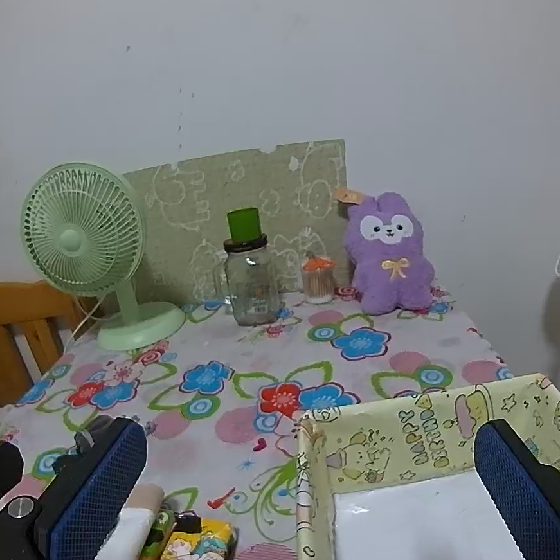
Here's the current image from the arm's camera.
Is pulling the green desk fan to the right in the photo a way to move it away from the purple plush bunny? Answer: no
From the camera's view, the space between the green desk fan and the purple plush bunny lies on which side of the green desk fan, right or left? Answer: right
